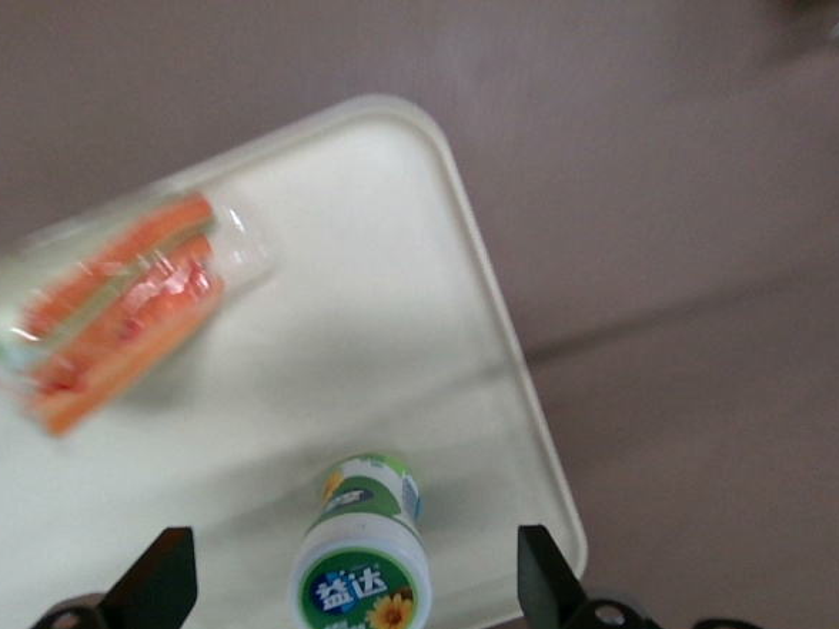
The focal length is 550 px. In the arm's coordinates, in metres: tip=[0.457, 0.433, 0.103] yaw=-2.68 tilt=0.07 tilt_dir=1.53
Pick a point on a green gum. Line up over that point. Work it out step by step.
Green gum: pixel (360, 572)
Where the gripper would land: (385, 407)
Gap right in the picture ≈ -0.003 m
Gap up in the picture ≈ -0.024 m
Picture right, in the arm's axes = (cos(yaw), sin(yaw)) = (cos(-2.68), sin(-2.68)) = (-0.895, -0.445)
Picture up, in the arm's axes = (-sin(yaw), cos(yaw)) = (0.445, -0.895)
Move = gap right * picture right + gap up * picture up = -0.003 * (-0.895, -0.445) + (-0.024) * (0.445, -0.895) = (-0.008, 0.023) m
Target = tip + move = (0.457, 0.433) + (-0.008, 0.023) = (0.449, 0.456) m
Length of the move = sqrt((-0.008)^2 + 0.023^2) = 0.024 m
Lined up already (within 0.02 m)? 0.024 >= 0.02, so no
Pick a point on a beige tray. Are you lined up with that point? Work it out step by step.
Beige tray: pixel (360, 328)
Where the gripper would land: (385, 407)
Gap right in the picture ≈ -0.011 m
Gap up in the picture ≈ 0.039 m
Picture right, in the arm's axes = (cos(yaw), sin(yaw)) = (cos(-2.68), sin(-2.68)) = (-0.895, -0.445)
Picture up, in the arm's axes = (-sin(yaw), cos(yaw)) = (0.445, -0.895)
Move = gap right * picture right + gap up * picture up = -0.011 * (-0.895, -0.445) + 0.039 * (0.445, -0.895) = (0.027, -0.030) m
Target = tip + move = (0.457, 0.433) + (0.027, -0.030) = (0.484, 0.403) m
Length of the move = sqrt(0.027^2 + (-0.030)^2) = 0.040 m
Lined up (within 0.02 m)? 0.040 >= 0.02, so no
